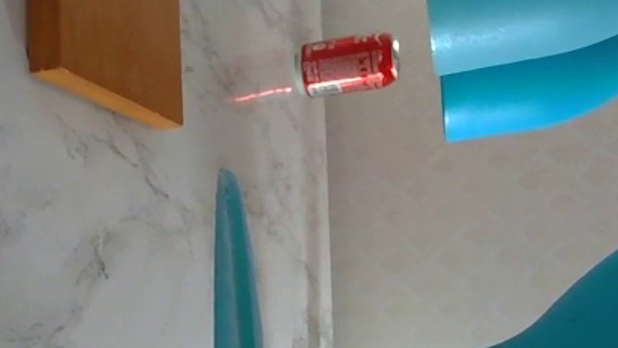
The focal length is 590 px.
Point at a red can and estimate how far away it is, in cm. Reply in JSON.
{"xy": [343, 65], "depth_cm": 68.5}
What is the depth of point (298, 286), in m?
0.661
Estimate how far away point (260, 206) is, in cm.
56.6
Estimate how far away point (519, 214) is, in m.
0.779
